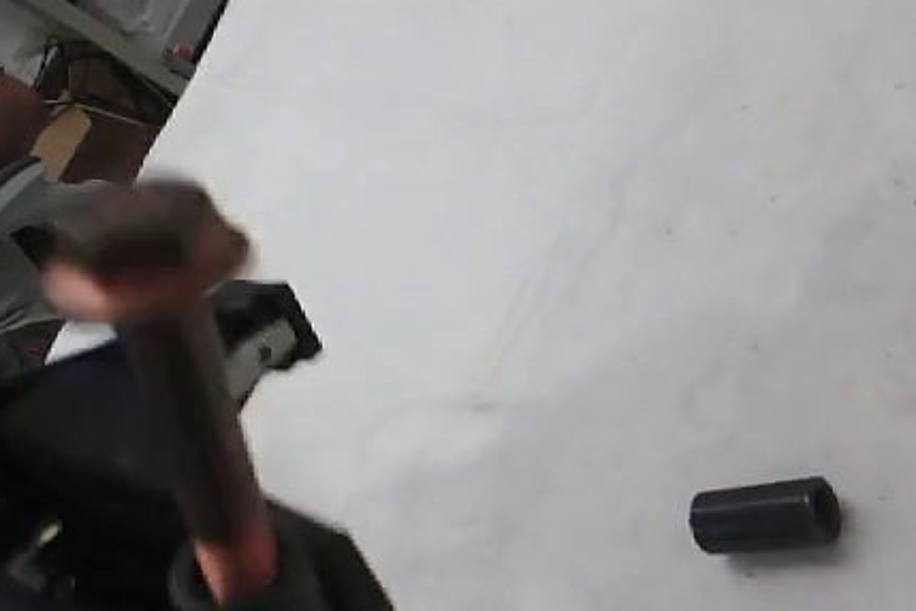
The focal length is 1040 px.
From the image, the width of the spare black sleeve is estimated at 0.018 metres.
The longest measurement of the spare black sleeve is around 0.038 metres.
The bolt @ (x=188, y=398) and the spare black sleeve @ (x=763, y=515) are 0.186 metres apart.
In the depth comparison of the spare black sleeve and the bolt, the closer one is the bolt.
